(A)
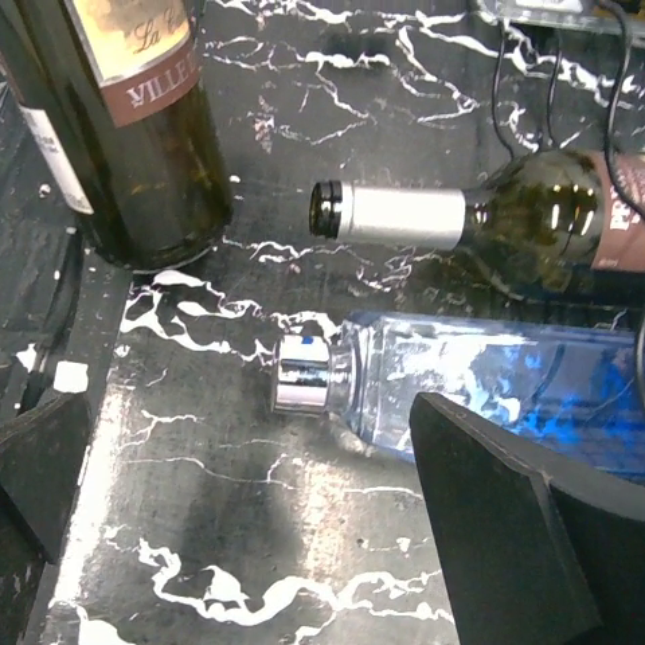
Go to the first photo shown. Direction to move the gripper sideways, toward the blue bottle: right.
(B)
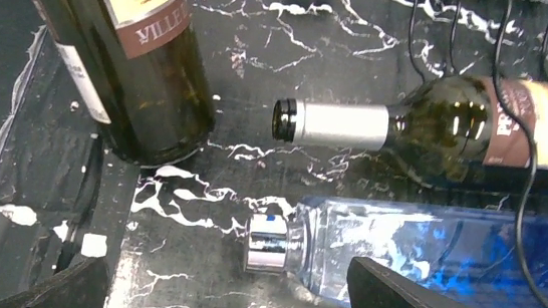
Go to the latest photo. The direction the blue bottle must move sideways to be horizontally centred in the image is left.
